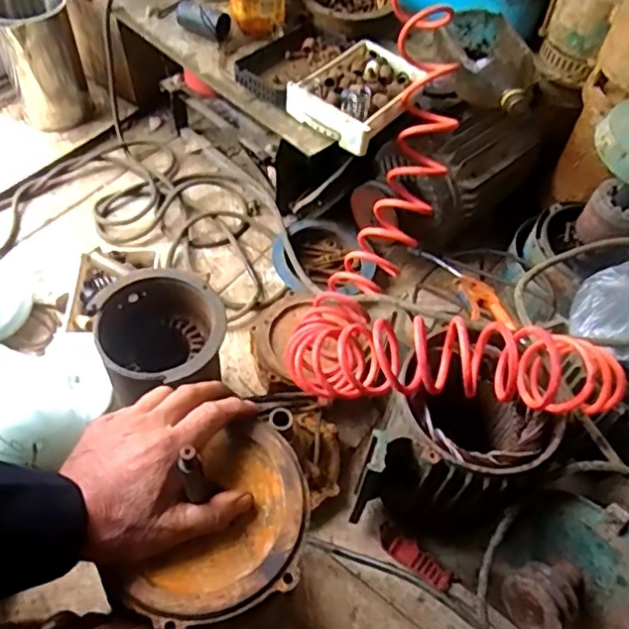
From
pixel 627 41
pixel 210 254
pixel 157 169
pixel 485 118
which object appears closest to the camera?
pixel 627 41

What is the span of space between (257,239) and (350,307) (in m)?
0.300

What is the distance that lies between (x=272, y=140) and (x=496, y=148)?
35.3 centimetres

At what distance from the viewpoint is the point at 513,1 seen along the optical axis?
965 millimetres

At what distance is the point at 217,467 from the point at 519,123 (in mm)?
753

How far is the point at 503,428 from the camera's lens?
2.251ft

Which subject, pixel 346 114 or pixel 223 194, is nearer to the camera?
pixel 346 114

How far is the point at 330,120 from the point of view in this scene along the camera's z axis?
0.809 metres

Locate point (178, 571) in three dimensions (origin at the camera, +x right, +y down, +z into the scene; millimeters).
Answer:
(-93, 175, 410)

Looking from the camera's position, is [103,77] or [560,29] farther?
[103,77]

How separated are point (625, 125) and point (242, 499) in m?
0.626

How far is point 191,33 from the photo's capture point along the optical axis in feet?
3.226

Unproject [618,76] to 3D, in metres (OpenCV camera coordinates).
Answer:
(0.413, -0.323, 0.820)

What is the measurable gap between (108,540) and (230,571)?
0.275 feet

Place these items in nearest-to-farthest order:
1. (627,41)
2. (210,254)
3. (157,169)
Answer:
(627,41) → (210,254) → (157,169)

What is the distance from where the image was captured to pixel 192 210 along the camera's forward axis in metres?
1.068

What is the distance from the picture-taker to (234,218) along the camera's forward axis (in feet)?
3.419

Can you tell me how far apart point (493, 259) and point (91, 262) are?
652 mm

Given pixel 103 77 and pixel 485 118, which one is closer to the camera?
pixel 485 118

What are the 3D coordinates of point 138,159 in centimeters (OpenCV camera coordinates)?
(-33.1, -29.2, 113.3)

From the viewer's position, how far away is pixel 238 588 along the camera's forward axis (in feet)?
1.317

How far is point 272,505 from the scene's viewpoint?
441 millimetres

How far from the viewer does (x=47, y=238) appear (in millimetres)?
1017
